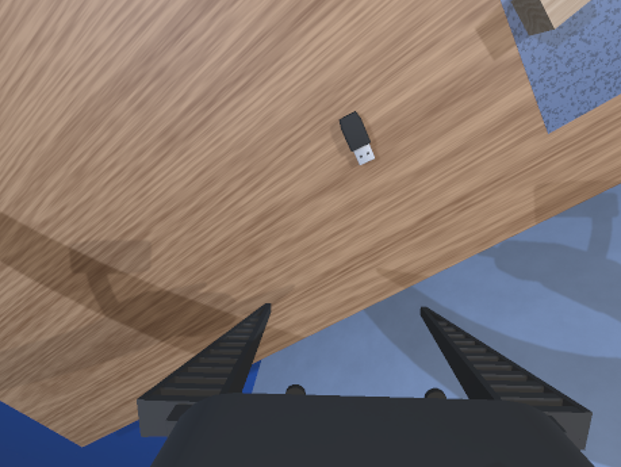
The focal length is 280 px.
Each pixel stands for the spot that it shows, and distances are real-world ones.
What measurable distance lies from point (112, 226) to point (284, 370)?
622mm

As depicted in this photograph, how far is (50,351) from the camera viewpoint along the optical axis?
1.155ft

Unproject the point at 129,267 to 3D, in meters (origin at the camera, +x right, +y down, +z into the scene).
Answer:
(-0.172, 0.032, 0.281)

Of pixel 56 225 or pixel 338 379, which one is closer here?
pixel 56 225

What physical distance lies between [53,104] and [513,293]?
26.00 inches

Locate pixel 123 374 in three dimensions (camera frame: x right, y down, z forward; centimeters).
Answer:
(-22.4, 16.9, 36.0)

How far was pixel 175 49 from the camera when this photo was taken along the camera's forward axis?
0.620 ft

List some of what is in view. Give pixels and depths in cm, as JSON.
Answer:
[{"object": "plug", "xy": [356, 137], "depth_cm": 19.3}]

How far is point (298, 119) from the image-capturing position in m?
0.201

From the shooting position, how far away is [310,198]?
22.9 centimetres

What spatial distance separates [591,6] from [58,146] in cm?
37.4

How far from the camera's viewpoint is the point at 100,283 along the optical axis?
0.294 m

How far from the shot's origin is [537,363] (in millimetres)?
401

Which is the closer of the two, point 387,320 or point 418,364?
point 418,364

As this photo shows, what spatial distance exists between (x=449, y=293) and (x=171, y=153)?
1.910ft

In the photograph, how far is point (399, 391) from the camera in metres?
0.506

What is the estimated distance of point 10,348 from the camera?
1.170 feet

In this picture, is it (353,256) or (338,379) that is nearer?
(353,256)
